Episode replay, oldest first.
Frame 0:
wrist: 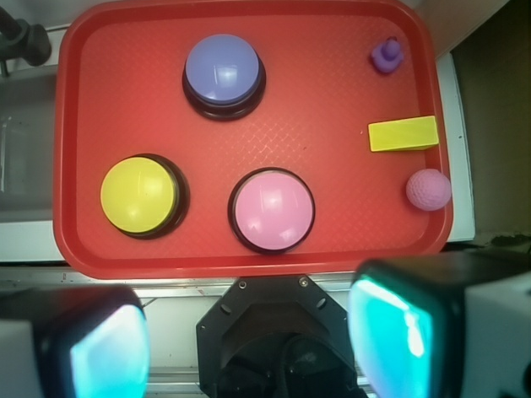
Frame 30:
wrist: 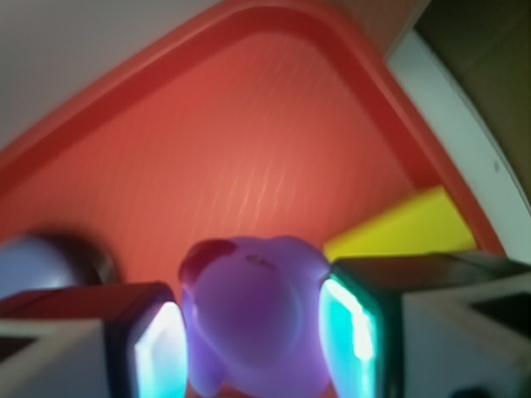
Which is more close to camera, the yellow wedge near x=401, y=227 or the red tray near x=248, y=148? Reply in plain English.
Looks like the yellow wedge.

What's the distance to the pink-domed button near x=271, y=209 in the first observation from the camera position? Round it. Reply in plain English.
10 inches.

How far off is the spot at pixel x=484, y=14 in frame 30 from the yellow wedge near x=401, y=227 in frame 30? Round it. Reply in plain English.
My estimate is 4 inches.

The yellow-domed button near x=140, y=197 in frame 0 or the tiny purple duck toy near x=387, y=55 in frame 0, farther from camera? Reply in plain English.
I'd go with the tiny purple duck toy.

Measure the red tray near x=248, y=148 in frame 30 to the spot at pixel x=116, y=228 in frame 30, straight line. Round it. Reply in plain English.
4 inches

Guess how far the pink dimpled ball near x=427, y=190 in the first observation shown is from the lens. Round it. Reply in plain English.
It's roughly 11 inches from the lens.

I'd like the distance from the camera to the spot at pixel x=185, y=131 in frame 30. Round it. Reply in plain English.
Its depth is about 7 inches.

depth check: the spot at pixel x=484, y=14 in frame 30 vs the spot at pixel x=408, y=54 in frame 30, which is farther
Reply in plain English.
Probably the spot at pixel x=408, y=54 in frame 30.

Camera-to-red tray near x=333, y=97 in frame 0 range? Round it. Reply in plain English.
That's 12 inches.

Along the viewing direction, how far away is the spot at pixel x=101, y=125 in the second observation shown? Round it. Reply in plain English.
Around 7 inches.

